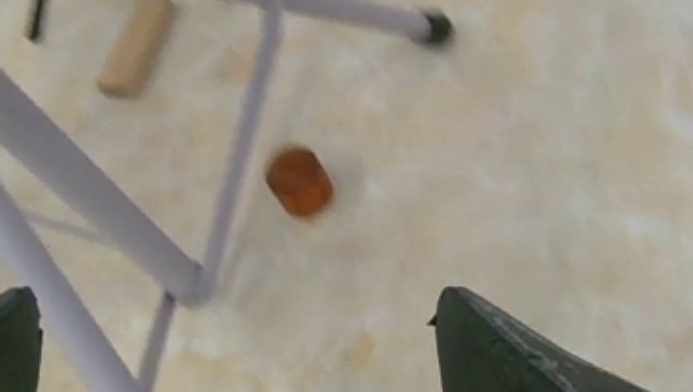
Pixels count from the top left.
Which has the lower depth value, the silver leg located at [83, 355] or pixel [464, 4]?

The silver leg located at [83, 355] is closer to the camera.

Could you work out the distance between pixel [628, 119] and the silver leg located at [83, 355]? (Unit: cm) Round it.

My estimate is 30 centimetres.

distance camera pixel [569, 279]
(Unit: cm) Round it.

39 centimetres from the camera.

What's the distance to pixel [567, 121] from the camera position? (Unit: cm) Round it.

Around 43 centimetres.

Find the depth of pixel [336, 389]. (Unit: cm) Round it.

Looks like 39 centimetres.

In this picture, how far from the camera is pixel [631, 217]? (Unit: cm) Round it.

Somewhere near 39 centimetres.

